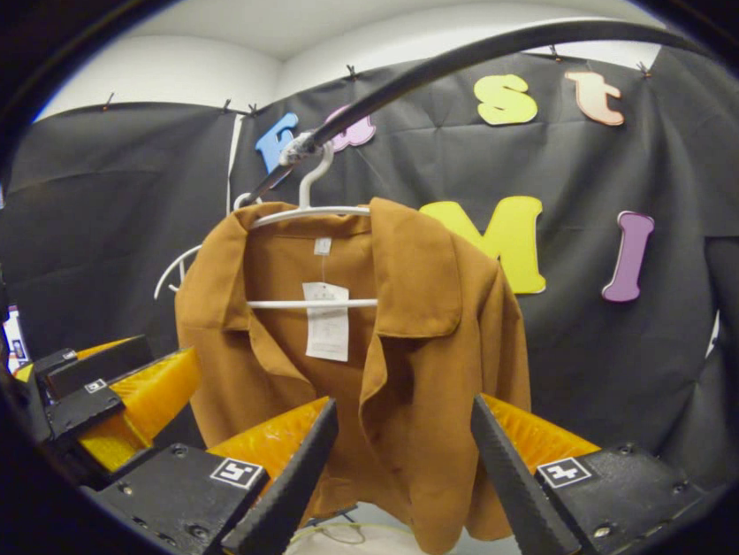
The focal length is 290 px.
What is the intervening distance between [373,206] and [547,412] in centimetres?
91.3

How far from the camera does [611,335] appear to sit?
0.566m

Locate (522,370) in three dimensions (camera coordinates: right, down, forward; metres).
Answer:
(0.139, 0.096, 0.218)

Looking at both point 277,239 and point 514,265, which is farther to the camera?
point 514,265

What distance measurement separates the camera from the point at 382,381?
0.212 meters

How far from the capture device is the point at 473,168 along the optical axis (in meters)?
0.705

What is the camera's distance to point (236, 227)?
25.1 centimetres

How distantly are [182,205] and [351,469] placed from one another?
3.706ft

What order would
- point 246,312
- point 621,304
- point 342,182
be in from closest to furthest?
point 246,312, point 621,304, point 342,182

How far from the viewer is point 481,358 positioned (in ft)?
0.718

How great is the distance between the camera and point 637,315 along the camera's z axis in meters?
0.518

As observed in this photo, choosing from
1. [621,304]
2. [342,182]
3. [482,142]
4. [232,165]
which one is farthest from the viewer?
[232,165]

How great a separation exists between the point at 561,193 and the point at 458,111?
43.5cm

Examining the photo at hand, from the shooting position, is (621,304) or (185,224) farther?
(185,224)

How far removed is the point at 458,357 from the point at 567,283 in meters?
0.589

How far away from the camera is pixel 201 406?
0.272 m

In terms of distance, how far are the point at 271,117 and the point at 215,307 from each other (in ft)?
3.991

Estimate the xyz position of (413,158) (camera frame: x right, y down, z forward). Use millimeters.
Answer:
(122, -412, 781)

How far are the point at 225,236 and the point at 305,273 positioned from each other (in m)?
0.095

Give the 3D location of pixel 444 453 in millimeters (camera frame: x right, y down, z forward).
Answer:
(66, 191, 215)

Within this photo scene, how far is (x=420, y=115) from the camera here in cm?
77.8

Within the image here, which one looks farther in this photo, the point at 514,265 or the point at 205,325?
the point at 514,265

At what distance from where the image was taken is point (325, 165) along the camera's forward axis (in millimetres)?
249
